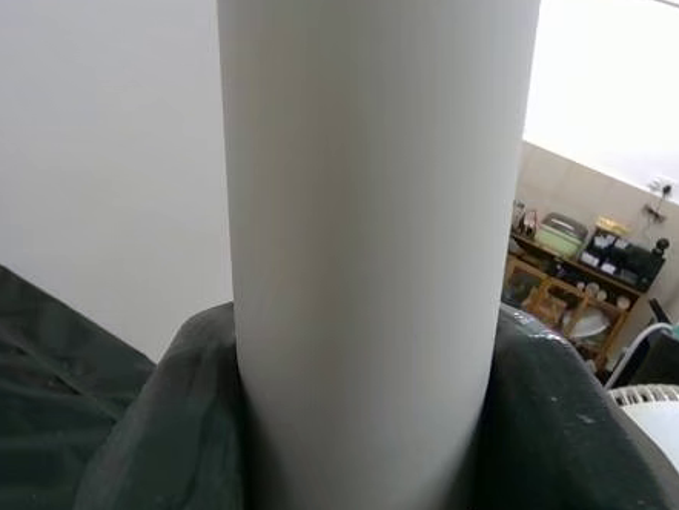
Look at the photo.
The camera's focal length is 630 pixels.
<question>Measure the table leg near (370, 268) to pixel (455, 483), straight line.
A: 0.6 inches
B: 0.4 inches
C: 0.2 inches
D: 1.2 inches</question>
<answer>D</answer>
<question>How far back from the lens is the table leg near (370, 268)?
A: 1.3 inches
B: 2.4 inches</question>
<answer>B</answer>
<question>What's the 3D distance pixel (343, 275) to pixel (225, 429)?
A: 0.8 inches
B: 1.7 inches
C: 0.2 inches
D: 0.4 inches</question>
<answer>A</answer>
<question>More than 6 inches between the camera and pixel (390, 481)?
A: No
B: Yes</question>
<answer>A</answer>
